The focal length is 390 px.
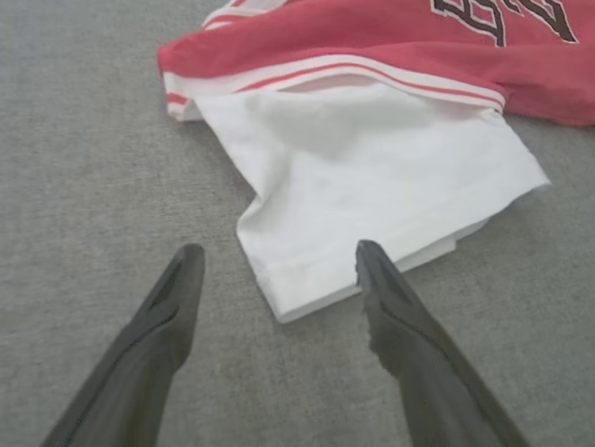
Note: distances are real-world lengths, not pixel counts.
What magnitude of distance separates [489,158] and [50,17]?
0.709 ft

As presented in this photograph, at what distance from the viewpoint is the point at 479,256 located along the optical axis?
0.154m

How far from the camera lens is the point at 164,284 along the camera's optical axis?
0.088 m

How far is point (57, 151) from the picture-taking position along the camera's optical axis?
0.449ft

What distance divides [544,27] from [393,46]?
0.478 ft

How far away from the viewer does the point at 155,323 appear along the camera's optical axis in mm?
77

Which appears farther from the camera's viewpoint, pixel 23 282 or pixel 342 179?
pixel 342 179

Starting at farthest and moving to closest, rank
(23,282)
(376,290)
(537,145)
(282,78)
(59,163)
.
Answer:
(537,145), (282,78), (59,163), (23,282), (376,290)

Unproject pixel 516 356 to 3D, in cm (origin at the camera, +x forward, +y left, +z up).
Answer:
(13.8, -7.7, -4.7)

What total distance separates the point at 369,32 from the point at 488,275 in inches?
4.84

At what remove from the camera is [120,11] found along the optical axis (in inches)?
7.66

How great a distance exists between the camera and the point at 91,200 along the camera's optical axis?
130 mm

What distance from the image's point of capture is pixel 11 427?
94 millimetres

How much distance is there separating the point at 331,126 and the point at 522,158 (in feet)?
0.261

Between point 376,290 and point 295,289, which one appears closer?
point 376,290

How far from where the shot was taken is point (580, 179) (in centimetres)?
19.1

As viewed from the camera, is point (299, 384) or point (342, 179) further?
point (342, 179)

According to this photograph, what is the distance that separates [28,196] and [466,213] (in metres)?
0.156

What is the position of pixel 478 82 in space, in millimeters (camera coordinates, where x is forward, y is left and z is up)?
(184, -85, 66)

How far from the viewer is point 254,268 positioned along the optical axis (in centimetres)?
12.8

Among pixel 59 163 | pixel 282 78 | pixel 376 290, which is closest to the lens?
pixel 376 290

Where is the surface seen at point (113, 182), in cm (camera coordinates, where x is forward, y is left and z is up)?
(13.5, 6.6, 1.5)
